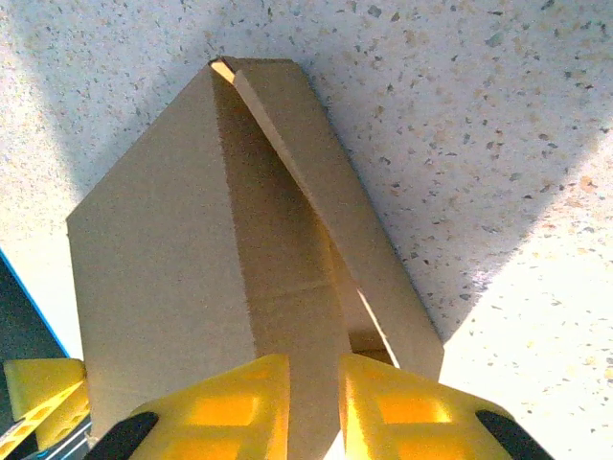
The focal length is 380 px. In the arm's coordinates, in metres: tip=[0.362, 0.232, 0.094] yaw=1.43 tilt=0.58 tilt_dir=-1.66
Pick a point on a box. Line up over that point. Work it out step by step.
Box: at (231, 244)
Where the gripper would land: (422, 237)
Offset right in the image ≈ -0.043 m
Offset up in the image ≈ 0.015 m
Image right, in the arm's axes = (cos(yaw), sin(yaw)) = (cos(1.43), sin(1.43)) = (0.140, 0.990)
Image up, in the arm's axes = (-sin(yaw), cos(yaw)) = (-0.990, 0.140)
Move = offset right * image right + offset up * image up = -0.043 * (0.140, 0.990) + 0.015 * (-0.990, 0.140) = (-0.021, -0.040) m
New position = tip + move = (0.362, 0.232) + (-0.021, -0.040) = (0.341, 0.192) m
Length of the move = sqrt((-0.021)^2 + (-0.040)^2) = 0.045 m
Lined up to begin with (within 0.02 m)? 0.045 >= 0.02, so no
